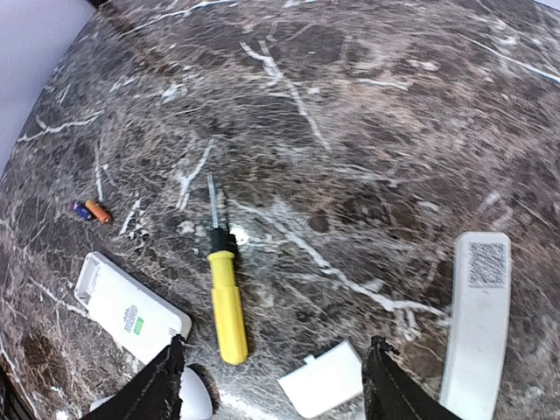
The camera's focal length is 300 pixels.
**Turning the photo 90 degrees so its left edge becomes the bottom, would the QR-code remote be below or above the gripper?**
Above.

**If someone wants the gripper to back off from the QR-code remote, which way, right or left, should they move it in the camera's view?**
Left.

